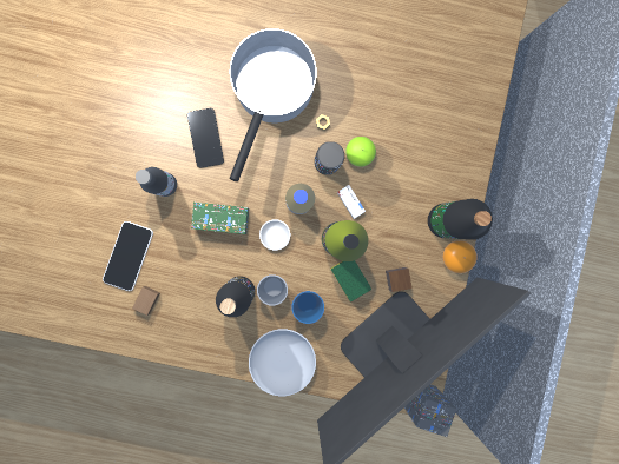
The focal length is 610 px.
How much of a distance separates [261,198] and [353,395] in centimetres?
52.1

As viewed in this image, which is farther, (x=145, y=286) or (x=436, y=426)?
(x=145, y=286)

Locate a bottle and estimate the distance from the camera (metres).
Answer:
[235,297], 1.276 metres

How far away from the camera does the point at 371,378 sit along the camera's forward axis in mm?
1376

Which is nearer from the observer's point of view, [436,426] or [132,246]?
[436,426]

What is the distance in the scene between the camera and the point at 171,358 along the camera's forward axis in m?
1.51

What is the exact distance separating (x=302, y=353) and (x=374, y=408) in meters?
0.34

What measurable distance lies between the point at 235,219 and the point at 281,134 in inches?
9.72

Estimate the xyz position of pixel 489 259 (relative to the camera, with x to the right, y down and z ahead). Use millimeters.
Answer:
(501, 77, 1693)

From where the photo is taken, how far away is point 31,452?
2360mm

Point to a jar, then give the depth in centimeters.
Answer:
(329, 158), 137.1 centimeters

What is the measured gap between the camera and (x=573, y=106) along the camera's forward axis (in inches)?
53.49

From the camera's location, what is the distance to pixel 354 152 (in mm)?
1462

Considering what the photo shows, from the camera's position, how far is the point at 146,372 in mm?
2372

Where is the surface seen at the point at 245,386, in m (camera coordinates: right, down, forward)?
(-0.248, 0.605, 2.385)

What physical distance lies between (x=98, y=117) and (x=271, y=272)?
57.2 cm

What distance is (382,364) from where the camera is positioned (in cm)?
140.7

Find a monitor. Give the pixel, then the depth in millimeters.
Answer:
[409,362], 1250 millimeters

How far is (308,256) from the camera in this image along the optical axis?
1.52 meters
